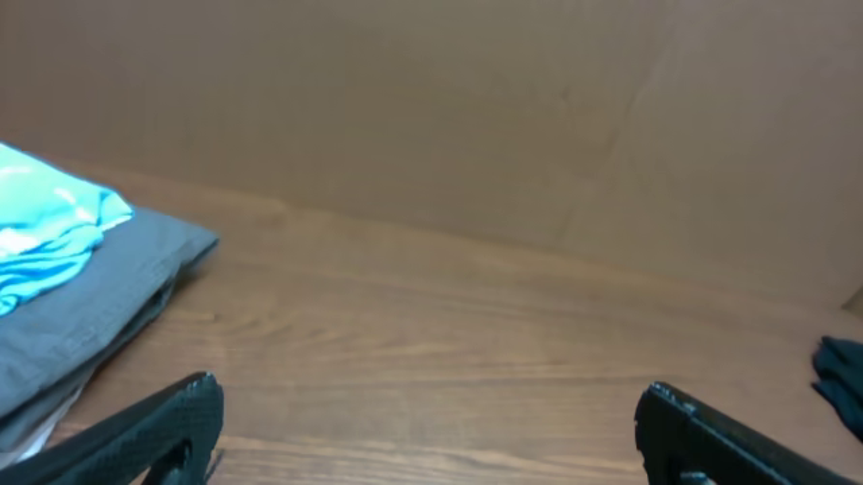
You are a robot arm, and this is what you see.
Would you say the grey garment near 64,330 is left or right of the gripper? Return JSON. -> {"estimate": "left"}
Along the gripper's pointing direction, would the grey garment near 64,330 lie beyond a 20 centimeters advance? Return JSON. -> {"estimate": false}
